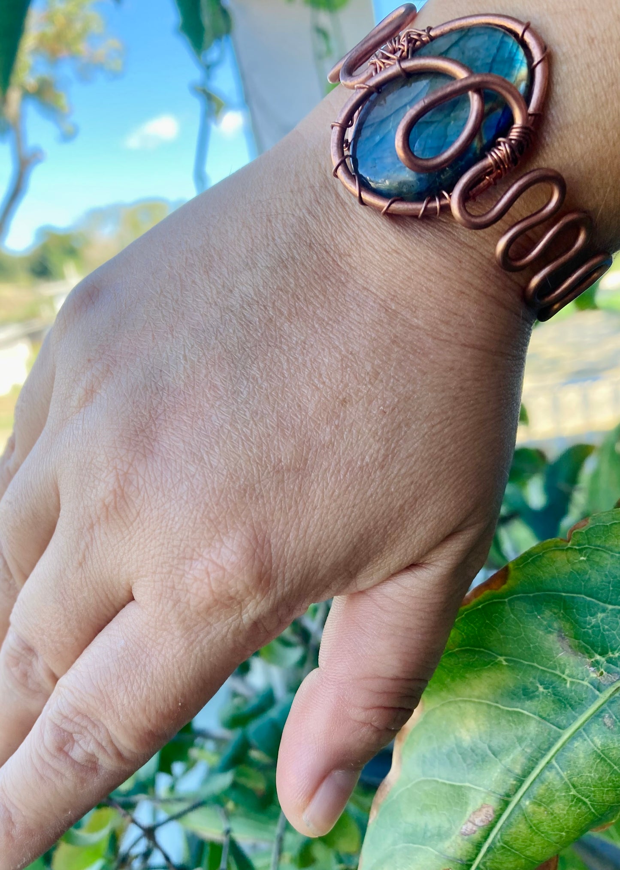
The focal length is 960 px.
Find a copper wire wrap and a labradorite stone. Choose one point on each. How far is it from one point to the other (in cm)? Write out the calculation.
Copper wire wrap: at (488, 170), depth: about 18.2 cm
Labradorite stone: at (438, 119), depth: about 18.1 cm
Offset in the image plane: about 1.4 cm
Depth offset = 18.2 - 18.1 = 0.1 cm
Straight-line distance = sqrt(offset in the image plane^2 + depth offset^2) = sqrt(1.4^2 + 0.1^2) = 1.4 cm
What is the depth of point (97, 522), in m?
0.201
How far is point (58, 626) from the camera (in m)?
0.217
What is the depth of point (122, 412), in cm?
19.8
